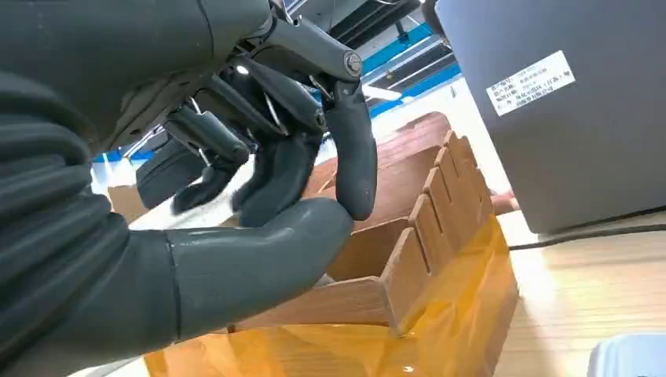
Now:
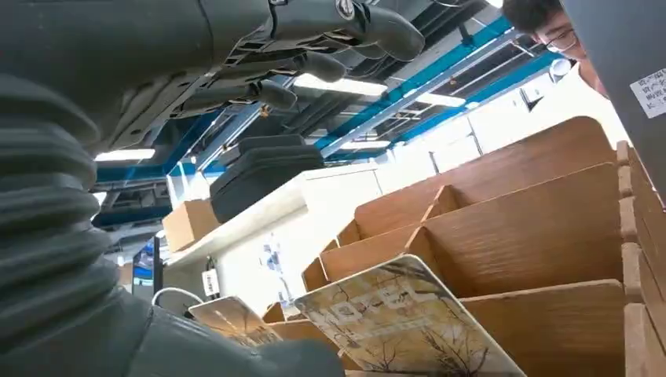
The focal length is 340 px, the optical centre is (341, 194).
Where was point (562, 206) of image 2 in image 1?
[412, 178]
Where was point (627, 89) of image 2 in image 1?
[485, 92]
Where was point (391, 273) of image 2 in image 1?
moved
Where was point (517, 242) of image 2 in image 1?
[384, 206]
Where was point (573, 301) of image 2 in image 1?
[384, 232]
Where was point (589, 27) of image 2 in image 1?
[458, 41]
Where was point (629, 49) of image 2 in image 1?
[485, 61]
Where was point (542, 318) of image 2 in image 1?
[369, 246]
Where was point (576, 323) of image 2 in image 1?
[387, 247]
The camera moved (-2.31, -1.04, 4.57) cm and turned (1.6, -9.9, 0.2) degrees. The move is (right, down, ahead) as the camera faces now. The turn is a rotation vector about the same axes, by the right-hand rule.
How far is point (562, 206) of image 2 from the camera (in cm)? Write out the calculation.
Same point in image 1: (412, 178)
Lens distortion: small
With the camera's turn undone = (412, 178) rotated by (-1.6, 9.9, -0.2) degrees = (476, 187)
Disparity in x = 476 - 562 = -86 px
Pixels from centre = 476 - 341 = 135 px
Depth = (focal length × move right - pixels from centre × move ahead) / disparity = (340 × (-2.31) - 135 × 4.57) / (-86) = (-785.4 - 616.95) / (-86) = -1402.35 / (-86) = 16.3 cm
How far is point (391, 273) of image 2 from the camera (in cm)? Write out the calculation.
Same point in image 1: it moved, so can't triangulate
Depth ≈ 8.5 cm
